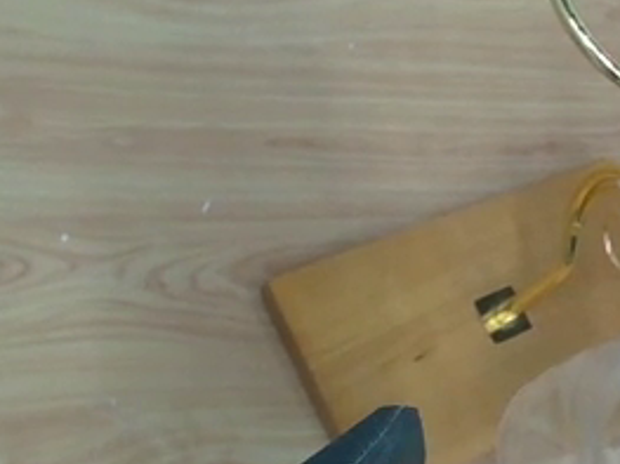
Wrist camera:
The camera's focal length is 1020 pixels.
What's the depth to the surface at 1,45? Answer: Approx. 52.8 centimetres.
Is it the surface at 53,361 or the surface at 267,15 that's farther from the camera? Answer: The surface at 267,15.
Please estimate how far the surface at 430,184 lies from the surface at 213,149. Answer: Approx. 11.3 centimetres.
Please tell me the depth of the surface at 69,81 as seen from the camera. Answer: Approx. 53.1 centimetres.
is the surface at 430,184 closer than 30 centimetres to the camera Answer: No.
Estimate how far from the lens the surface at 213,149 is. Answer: Approx. 53.7 centimetres.
